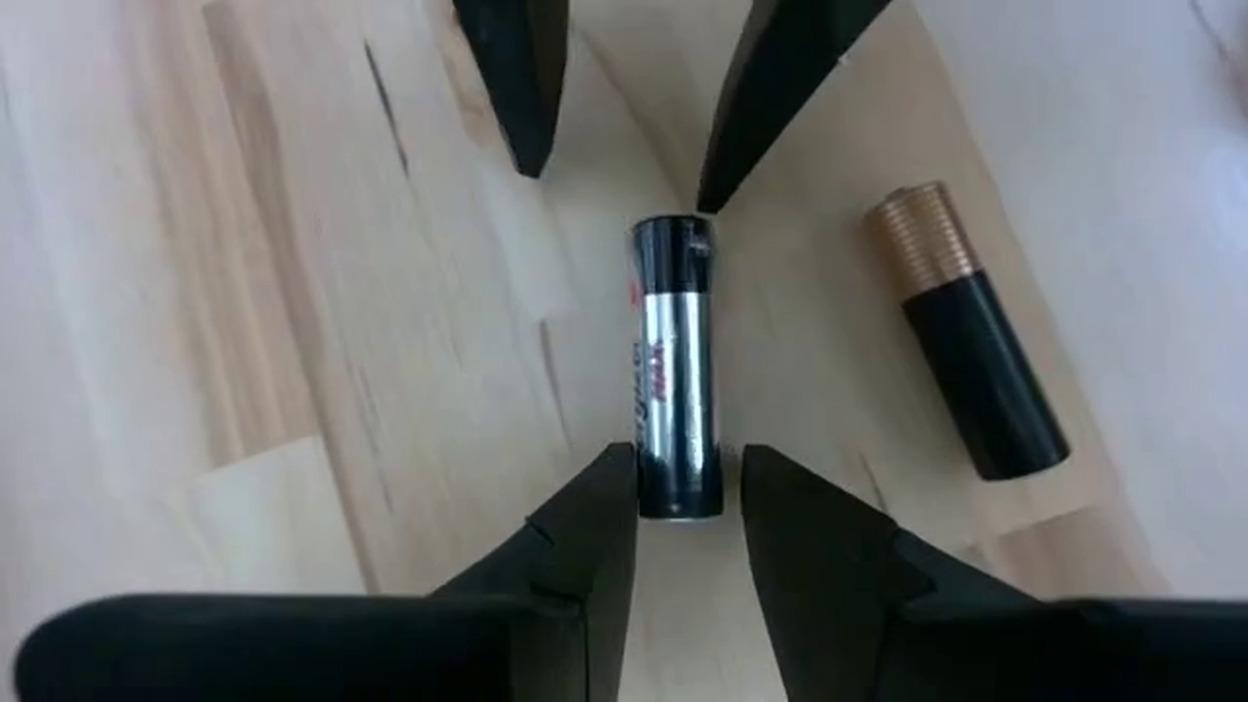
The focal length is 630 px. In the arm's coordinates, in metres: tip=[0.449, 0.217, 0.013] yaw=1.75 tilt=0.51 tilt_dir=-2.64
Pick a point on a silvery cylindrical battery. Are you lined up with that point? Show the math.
Silvery cylindrical battery: pixel (677, 447)
Going straight down, the gripper lands at: (688, 467)
Offset right in the picture ≈ 0.000 m
Offset up in the picture ≈ 0.003 m
Picture right, in the arm's axes = (cos(yaw), sin(yaw)) = (cos(1.75), sin(1.75)) = (-0.178, 0.984)
Picture up, in the arm's axes = (-sin(yaw), cos(yaw)) = (-0.984, -0.178)
Move = offset right × picture right + offset up × picture up = 0.000 × (-0.178, 0.984) + 0.003 × (-0.984, -0.178) = (-0.003, -0.001) m
New position = tip + move = (0.449, 0.217) + (-0.003, -0.001) = (0.446, 0.216) m
Distance to move = √((-0.003)² + (-0.001)²) = 0.003 m
Lined up (within 0.02 m)? 0.003 < 0.02, so yes
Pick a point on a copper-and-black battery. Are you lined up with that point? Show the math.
Copper-and-black battery: pixel (960, 322)
Going straight down, the gripper lands at: (688, 467)
Offset right in the picture ≈ 0.045 m
Offset up in the picture ≈ 0.022 m
Picture right, in the arm's axes = (cos(yaw), sin(yaw)) = (cos(1.75), sin(1.75)) = (-0.178, 0.984)
Picture up, in the arm's axes = (-sin(yaw), cos(yaw)) = (-0.984, -0.178)
Move = offset right × picture right + offset up × picture up = 0.045 × (-0.178, 0.984) + 0.022 × (-0.984, -0.178) = (-0.030, 0.040) m
New position = tip + move = (0.449, 0.217) + (-0.030, 0.040) = (0.419, 0.257) m
Distance to move = √((-0.030)² + 0.040²) = 0.050 m
Lined up (within 0.02 m)? 0.050 ≥ 0.02, so no
